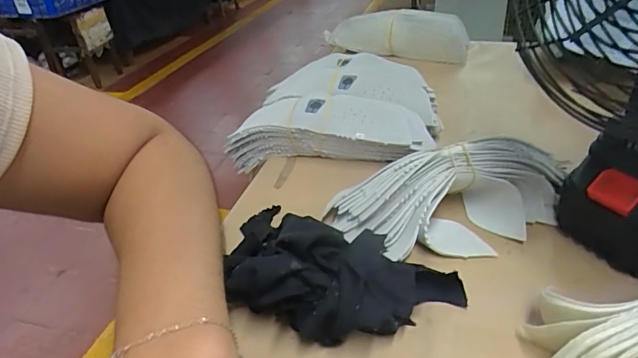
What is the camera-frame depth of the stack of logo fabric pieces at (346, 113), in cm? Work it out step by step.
Edges: (225, 142), (441, 125)
Physical size across the view ≈ 24.3 cm
Size in pixels = sqrt((441 - 225)^2 + (142 - 125)^2) = 217 px
Focal length ≈ 450 px
Distance = focal length * physical size / size in pixels = 450 * 24.3 / 217 = 50.4 cm
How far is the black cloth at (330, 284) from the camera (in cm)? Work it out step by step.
Edges: (239, 243), (465, 307)
Physical size across the view ≈ 14.7 cm
Size in pixels = sqrt((465 - 239)^2 + (307 - 243)^2) = 235 px
Distance = focal length * physical size / size in pixels = 450 * 14.7 / 235 = 28.1 cm
